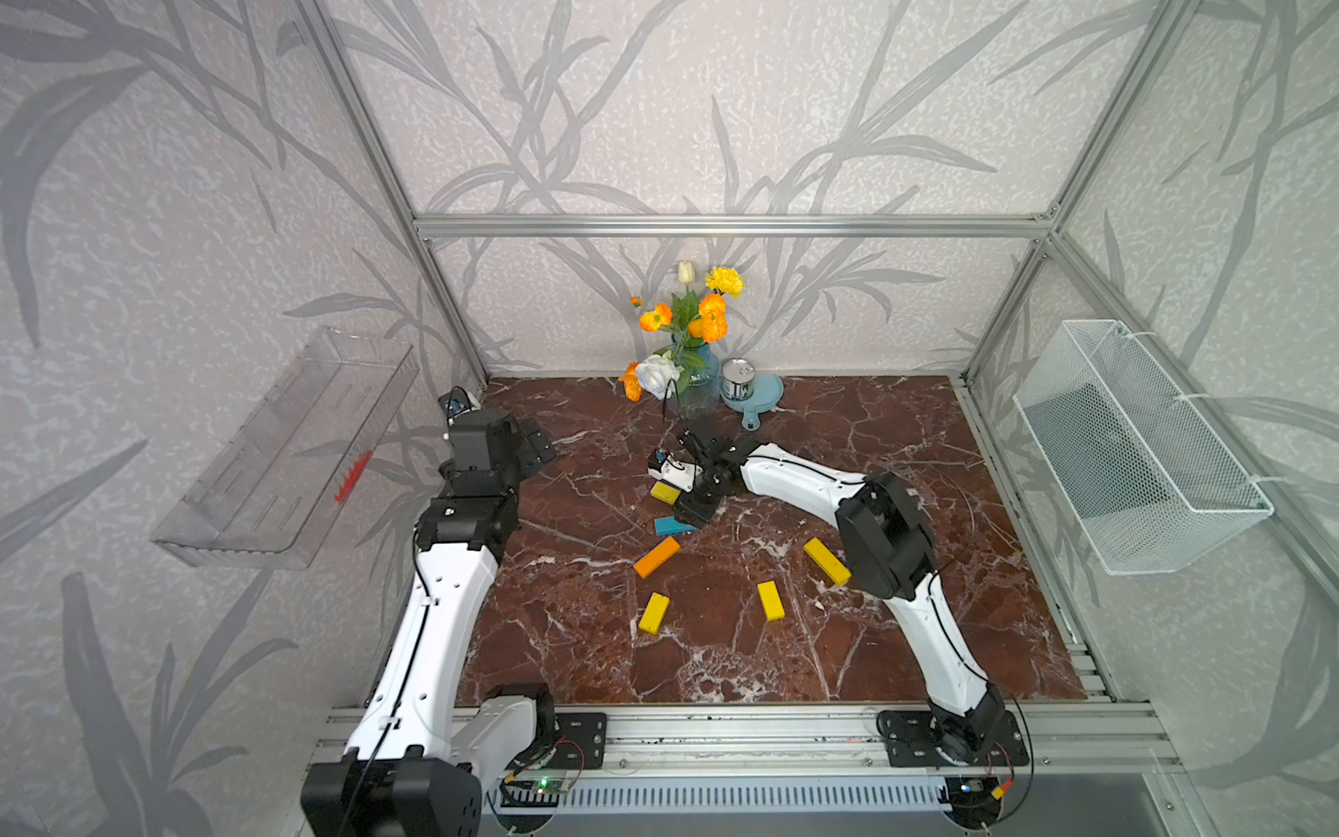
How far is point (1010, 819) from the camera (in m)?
0.695
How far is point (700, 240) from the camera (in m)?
1.011
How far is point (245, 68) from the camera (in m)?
0.638
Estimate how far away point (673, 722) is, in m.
0.778
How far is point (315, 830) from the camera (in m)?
0.371
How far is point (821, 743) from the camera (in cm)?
76.5
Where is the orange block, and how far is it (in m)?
(653, 560), 0.931 m
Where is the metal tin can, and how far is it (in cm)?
(738, 372), 116.2 cm
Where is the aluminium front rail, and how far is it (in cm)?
(1091, 741), 76.8 cm
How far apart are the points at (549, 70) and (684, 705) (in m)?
0.998
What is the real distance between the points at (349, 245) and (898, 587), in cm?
95.2
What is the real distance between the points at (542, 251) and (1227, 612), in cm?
121.7
